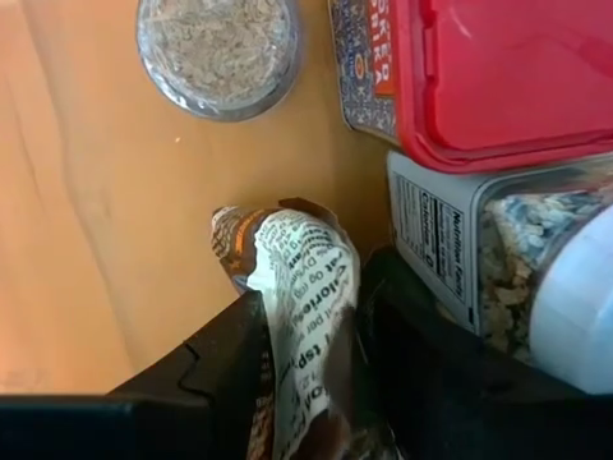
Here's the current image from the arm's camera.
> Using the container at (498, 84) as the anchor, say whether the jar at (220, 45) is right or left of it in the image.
Left.
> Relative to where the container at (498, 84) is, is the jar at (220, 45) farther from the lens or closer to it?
Farther.
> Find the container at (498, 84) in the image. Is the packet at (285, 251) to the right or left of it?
Left.
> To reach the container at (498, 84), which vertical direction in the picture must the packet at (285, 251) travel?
Up.
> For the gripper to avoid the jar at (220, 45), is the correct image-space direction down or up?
Down.
